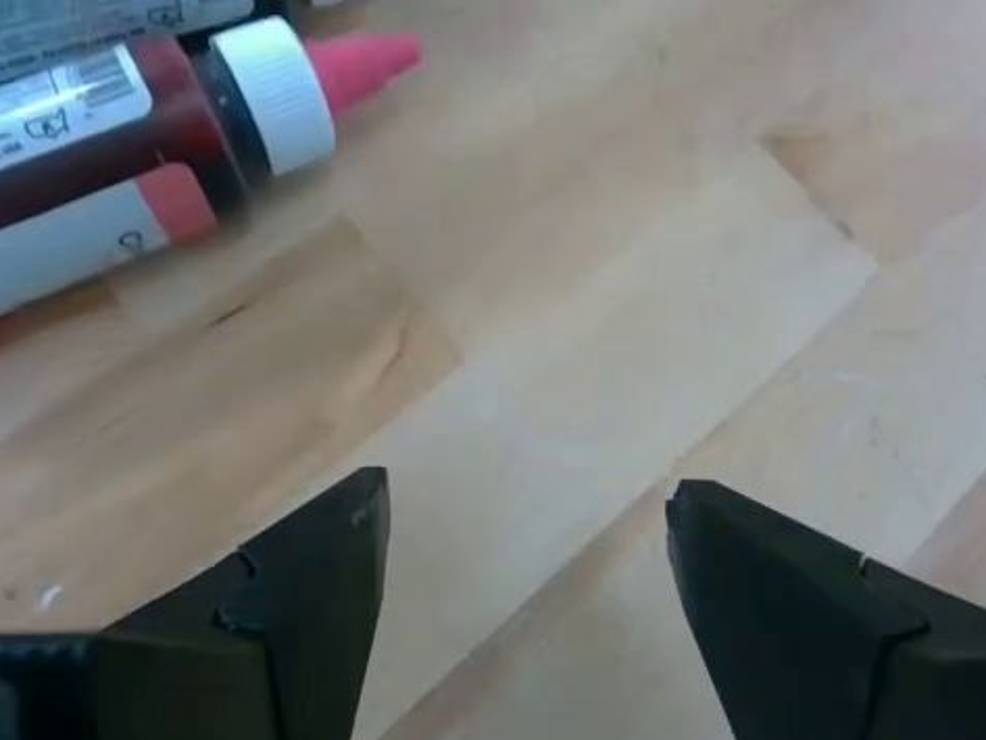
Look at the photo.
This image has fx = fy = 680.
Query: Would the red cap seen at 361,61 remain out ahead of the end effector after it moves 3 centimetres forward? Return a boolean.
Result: True
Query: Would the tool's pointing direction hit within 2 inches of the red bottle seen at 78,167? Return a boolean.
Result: False
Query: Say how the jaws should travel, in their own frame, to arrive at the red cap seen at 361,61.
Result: Left 32 millimetres, then up 70 millimetres, then forward 52 millimetres
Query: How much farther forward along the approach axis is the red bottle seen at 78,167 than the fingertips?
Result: 20 millimetres
